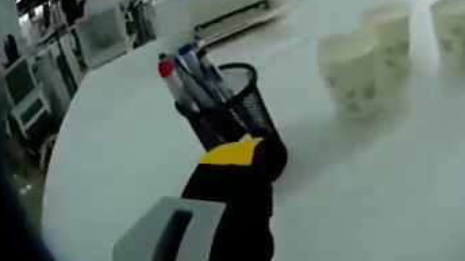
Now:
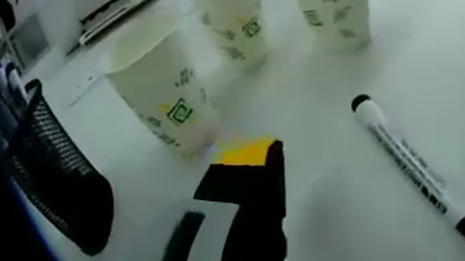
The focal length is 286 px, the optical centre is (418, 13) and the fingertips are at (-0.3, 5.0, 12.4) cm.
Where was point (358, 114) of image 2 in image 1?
out of view
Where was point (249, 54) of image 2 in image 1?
[401, 65]
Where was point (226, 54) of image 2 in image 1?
[384, 63]
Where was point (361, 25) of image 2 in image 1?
out of view
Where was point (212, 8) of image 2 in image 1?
[381, 34]
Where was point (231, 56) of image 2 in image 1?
[388, 64]
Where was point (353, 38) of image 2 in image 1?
out of view
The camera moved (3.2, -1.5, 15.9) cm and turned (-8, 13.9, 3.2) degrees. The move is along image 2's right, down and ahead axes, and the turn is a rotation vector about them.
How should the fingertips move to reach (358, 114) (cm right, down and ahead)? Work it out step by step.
Match in image 1: out of view, so can't triangulate
Estimated depth ≈ 16.5 cm
Right of the camera ≈ -3.7 cm
Down from the camera ≈ 6.2 cm
Offset = (right, down, depth) - fingertips = (-3.7, 6.2, 16.5) - (-0.3, 5.0, 12.4) = (-3.4, 1.2, 4.1) cm
Would closing now pinch that exact spot? no
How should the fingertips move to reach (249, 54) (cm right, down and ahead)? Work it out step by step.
Match in image 1: (401, 65)
Lens distortion: too large to triangulate
Estimated depth ≈ 21.4 cm
Right of the camera ≈ -14.7 cm
Down from the camera ≈ 3.6 cm
Offset = (right, down, depth) - fingertips = (-14.7, 3.6, 21.4) - (-0.3, 5.0, 12.4) = (-14.4, -1.4, 9.0) cm
Would closing now pinch that exact spot? no
